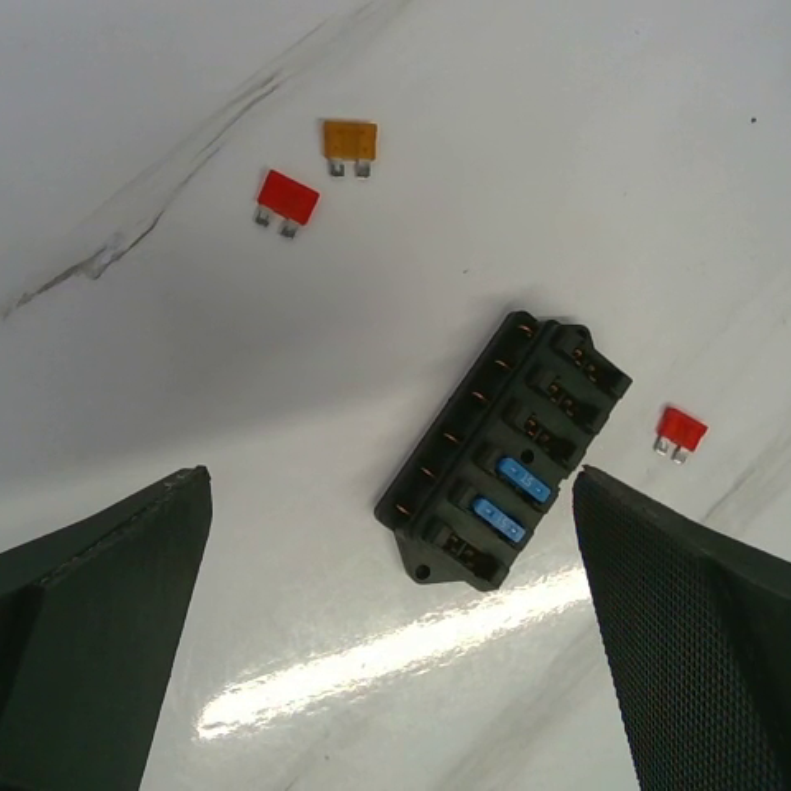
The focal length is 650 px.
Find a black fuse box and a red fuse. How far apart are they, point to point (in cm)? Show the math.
Black fuse box: at (465, 503), depth ≈ 21.0 cm
Red fuse: at (289, 198), depth ≈ 22.4 cm
Offset across the image ≈ 11.9 cm
Depth offset = 22.4 - 21.0 = 1.4 cm
Distance = √(offset across the image² + depth offset²) = √(11.9² + 1.4²) = 12.0 cm
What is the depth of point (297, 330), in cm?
22.8
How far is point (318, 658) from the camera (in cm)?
23.3
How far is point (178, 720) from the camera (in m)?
0.221
